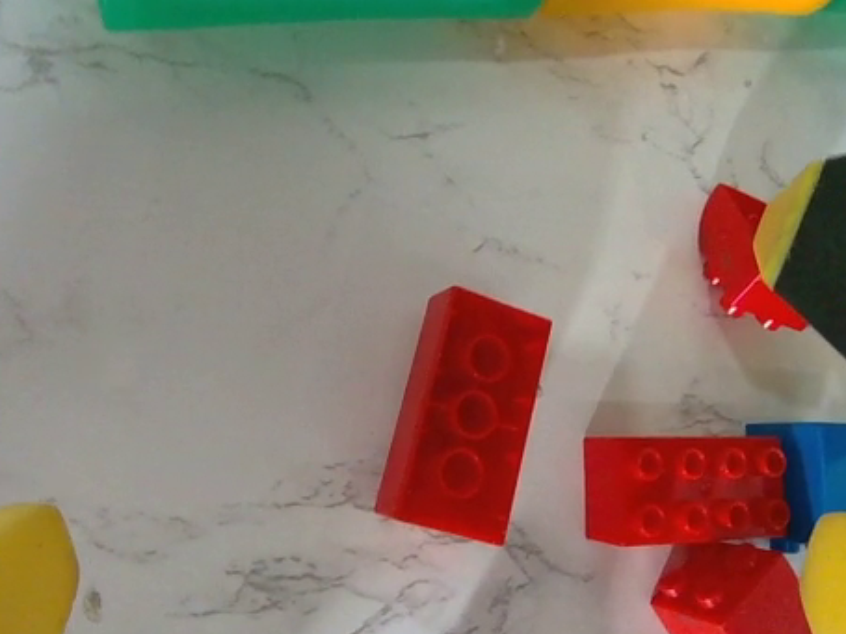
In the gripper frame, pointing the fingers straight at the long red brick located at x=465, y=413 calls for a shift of 0.007 m right and 0.046 m down.
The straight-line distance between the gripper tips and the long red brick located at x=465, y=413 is 0.102 m.
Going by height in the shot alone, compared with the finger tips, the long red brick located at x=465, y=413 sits higher.
